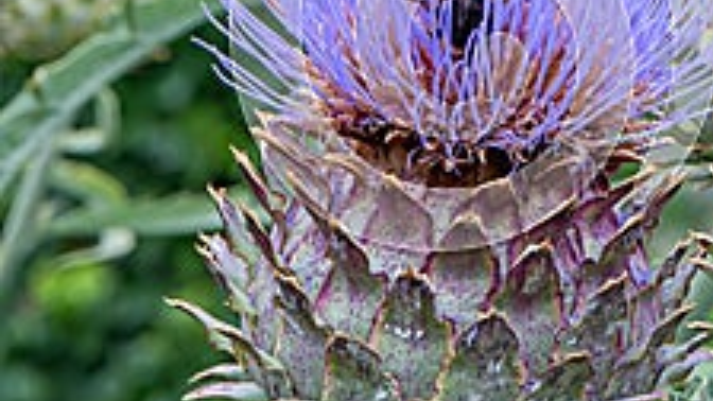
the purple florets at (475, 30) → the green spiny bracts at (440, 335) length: 1.7 in.
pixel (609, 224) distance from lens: 20.1 in.
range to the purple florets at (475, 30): 19.8 in.
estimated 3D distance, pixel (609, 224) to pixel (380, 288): 1.4 in.
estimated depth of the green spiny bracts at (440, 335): 19.7 in.
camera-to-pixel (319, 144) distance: 20.3 in.
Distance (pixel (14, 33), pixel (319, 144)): 13.2 in.
